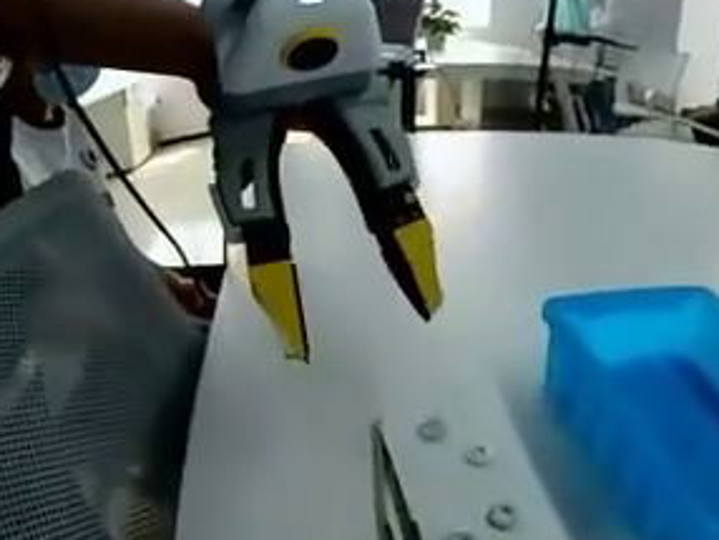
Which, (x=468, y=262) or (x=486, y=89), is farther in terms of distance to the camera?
(x=486, y=89)

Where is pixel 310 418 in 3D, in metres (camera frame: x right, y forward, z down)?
(-0.029, 0.289, 0.080)

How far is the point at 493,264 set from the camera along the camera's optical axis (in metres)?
0.433

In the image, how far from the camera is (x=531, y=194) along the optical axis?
585mm

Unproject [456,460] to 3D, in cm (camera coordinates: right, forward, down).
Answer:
(4.6, 24.8, 9.5)

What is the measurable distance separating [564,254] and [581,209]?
12.6cm

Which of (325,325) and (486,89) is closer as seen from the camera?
(325,325)

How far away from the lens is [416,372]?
1.033ft

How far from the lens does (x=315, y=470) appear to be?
0.253 meters

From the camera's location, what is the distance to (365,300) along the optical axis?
399 millimetres

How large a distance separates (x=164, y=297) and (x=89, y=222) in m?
0.079

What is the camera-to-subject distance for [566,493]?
21.9 centimetres

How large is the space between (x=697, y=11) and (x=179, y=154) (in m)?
4.243

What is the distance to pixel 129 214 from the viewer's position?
10.054 feet

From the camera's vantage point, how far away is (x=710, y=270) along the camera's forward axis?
1.348 ft

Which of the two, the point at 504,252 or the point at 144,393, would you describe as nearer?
the point at 144,393

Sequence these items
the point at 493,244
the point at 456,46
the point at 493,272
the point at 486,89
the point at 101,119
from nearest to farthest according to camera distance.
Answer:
1. the point at 493,272
2. the point at 493,244
3. the point at 486,89
4. the point at 456,46
5. the point at 101,119

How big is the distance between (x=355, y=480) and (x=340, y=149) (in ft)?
0.545

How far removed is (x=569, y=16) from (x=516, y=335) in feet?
6.516

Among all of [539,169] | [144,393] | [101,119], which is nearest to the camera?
[144,393]

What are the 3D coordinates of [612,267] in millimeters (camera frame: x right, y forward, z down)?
(213, 419, -8)

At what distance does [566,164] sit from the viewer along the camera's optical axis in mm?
705

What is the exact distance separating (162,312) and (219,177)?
139 millimetres
